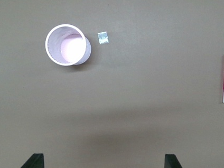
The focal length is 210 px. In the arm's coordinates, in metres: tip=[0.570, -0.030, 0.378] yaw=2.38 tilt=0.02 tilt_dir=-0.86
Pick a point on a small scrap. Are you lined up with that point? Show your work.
Small scrap: pixel (102, 38)
Going straight down, the gripper lands at: (116, 92)
Gap right in the image: about -0.033 m
Gap up in the image: about 0.143 m
Image right, in the arm's axes = (cos(yaw), sin(yaw)) = (cos(2.38), sin(2.38)) = (-0.724, 0.690)
Image up, in the arm's axes = (-sin(yaw), cos(yaw)) = (-0.690, -0.724)
Move = gap right * image right + gap up * image up = -0.033 * (-0.724, 0.690) + 0.143 * (-0.690, -0.724) = (-0.075, -0.126) m
Target = tip + move = (0.570, -0.030) + (-0.075, -0.126) = (0.495, -0.156) m
Distance to move = sqrt((-0.075)^2 + (-0.126)^2) = 0.147 m
Lined up (within 0.02 m)? 0.147 >= 0.02, so no
